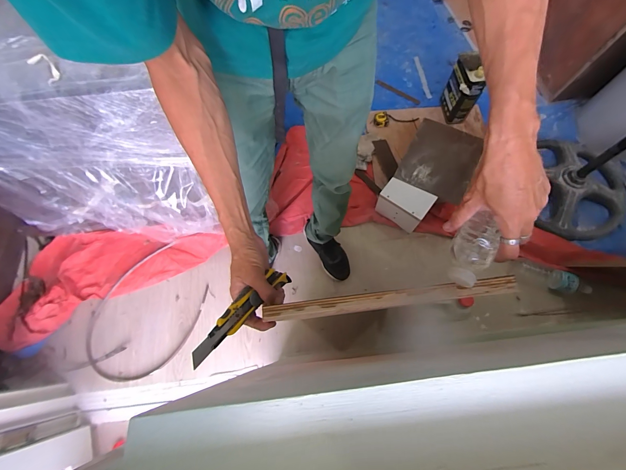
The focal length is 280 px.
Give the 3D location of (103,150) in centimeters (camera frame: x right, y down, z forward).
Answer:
(-48.0, -19.5, 64.9)

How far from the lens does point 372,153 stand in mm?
1292

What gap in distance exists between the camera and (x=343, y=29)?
41.9cm

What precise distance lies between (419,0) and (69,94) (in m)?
2.018

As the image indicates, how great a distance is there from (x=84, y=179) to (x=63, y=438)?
2.718 feet

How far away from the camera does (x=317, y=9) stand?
1.036 ft

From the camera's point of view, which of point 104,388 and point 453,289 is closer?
point 453,289

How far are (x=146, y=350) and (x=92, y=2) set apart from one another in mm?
1116

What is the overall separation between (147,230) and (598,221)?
5.848 ft

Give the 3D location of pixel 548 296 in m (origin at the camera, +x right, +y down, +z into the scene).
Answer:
(0.896, 0.234, 1.074)

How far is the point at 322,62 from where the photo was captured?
0.444 metres

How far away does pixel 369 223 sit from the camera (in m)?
1.200

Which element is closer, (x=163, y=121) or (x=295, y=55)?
(x=295, y=55)

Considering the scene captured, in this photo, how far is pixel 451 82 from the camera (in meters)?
1.266

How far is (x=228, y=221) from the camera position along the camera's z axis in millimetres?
410

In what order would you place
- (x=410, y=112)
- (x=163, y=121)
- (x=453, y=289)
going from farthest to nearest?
1. (x=410, y=112)
2. (x=163, y=121)
3. (x=453, y=289)

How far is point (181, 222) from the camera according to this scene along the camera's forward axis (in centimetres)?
93.6

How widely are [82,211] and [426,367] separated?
49.09 inches

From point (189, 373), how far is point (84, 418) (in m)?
0.381

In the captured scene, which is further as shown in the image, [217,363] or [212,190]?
[217,363]

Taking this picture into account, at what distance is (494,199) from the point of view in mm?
324

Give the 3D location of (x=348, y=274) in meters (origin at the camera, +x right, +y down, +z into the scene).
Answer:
(0.141, 0.156, 1.107)

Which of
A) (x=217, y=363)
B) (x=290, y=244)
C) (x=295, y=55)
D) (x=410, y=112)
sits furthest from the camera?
(x=410, y=112)
